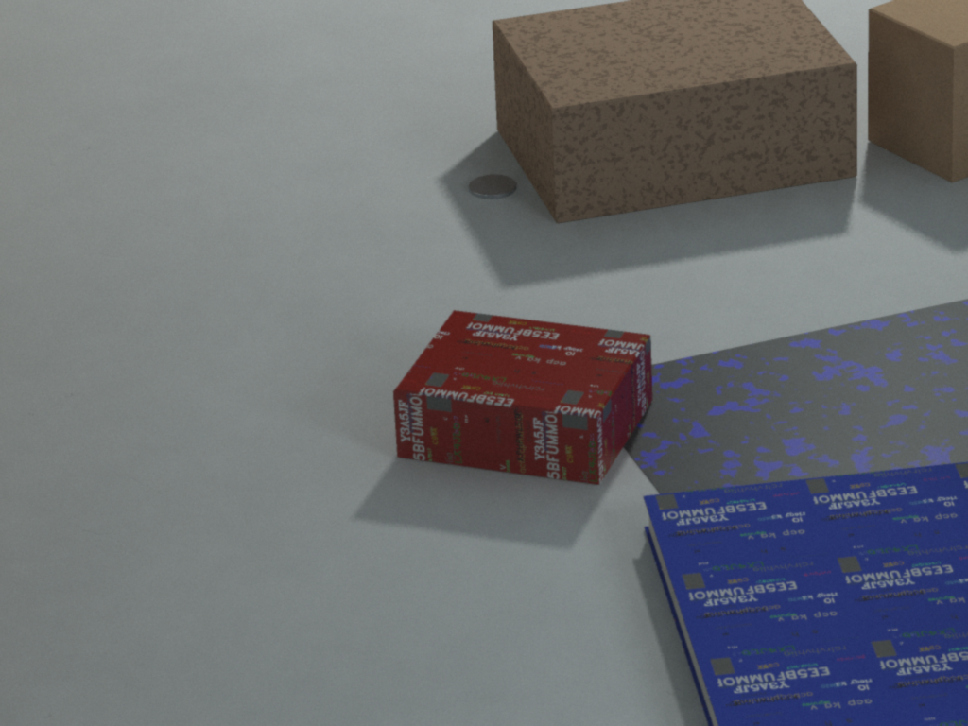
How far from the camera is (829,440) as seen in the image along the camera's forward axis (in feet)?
4.928

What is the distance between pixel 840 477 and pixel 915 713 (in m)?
0.158

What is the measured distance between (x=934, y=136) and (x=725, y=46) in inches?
3.89

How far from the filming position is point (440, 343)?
1.521m

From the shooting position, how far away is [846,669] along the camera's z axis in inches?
52.57

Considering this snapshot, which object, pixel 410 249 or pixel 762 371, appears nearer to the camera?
pixel 762 371

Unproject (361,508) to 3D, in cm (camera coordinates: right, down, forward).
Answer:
(-4.6, 5.5, 147.4)

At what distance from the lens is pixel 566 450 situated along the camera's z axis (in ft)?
4.845

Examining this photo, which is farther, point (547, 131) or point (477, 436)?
point (547, 131)

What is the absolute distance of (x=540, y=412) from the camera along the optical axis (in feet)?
4.832

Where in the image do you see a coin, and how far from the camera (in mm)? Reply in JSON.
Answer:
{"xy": [492, 186], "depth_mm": 1708}

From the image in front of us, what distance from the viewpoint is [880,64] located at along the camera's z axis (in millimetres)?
1710

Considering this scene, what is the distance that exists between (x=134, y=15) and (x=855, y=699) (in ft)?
2.323

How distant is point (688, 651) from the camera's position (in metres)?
1.374

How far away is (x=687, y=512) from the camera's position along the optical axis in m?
1.432

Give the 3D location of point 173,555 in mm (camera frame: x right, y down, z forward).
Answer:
(-115, 71, 1450)

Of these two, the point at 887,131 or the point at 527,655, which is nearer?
the point at 527,655

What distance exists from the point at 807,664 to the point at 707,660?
34 mm
